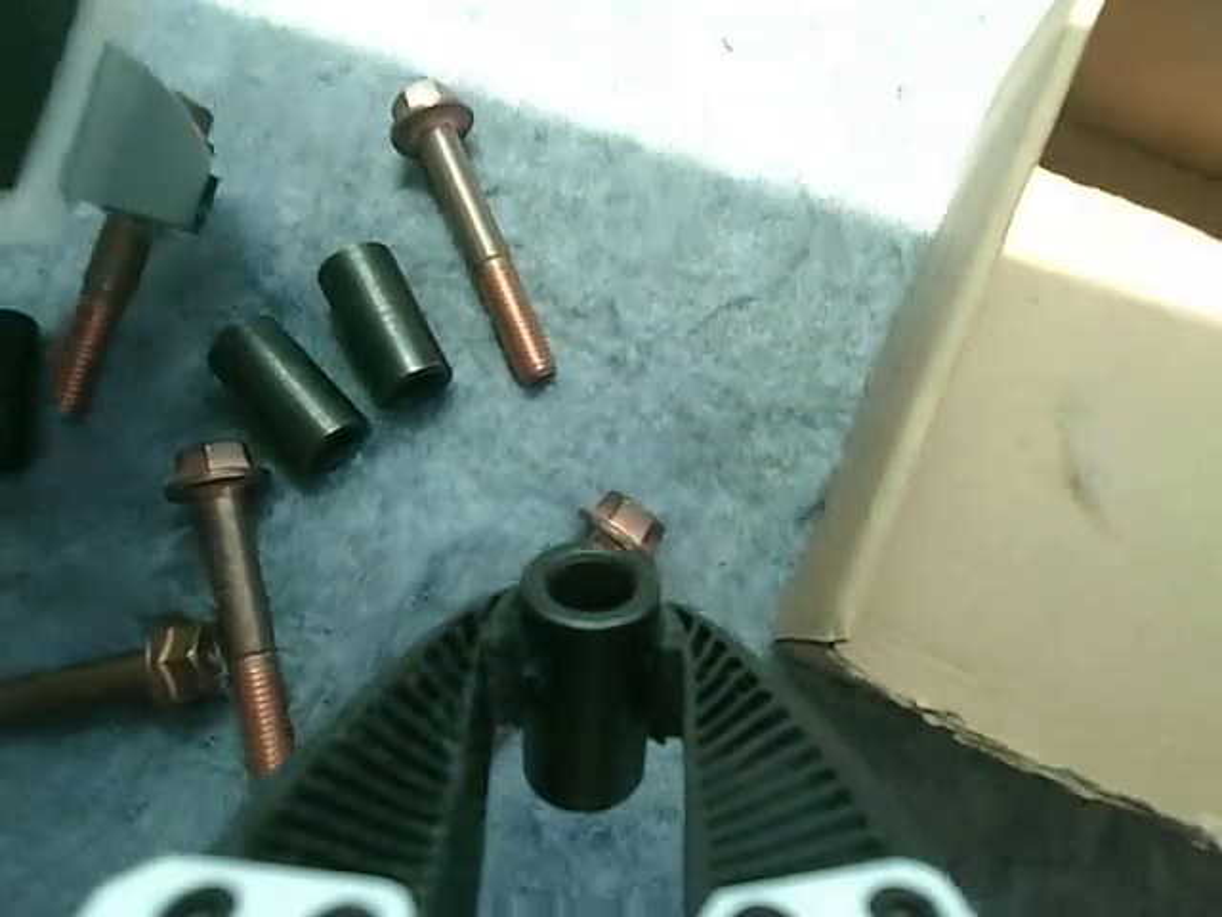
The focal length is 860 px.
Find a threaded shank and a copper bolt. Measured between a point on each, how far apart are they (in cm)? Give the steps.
Threaded shank: at (520, 333), depth ~ 19.6 cm
Copper bolt: at (430, 128), depth ~ 20.1 cm
Offset across the image ~ 5.3 cm
Depth offset = 20.1 - 19.6 = 0.5 cm
Straight-line distance = sqrt(offset across the image**2 + depth offset**2) = sqrt(5.3**2 + 0.5**2) = 5.3 cm
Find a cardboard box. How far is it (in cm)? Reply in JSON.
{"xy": [1012, 568], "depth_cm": 19.0}
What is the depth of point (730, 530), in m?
0.193
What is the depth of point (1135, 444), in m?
0.197
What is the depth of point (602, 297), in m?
0.205
